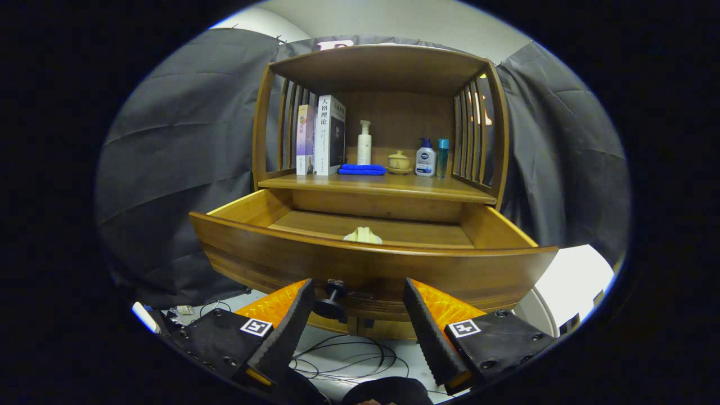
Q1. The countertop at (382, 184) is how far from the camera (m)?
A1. About 0.370 metres.

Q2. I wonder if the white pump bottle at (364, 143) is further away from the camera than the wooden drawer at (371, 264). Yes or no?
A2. Yes.

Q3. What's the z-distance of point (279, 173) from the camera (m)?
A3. About 0.467 metres.

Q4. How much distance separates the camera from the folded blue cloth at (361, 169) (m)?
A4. About 0.511 metres.

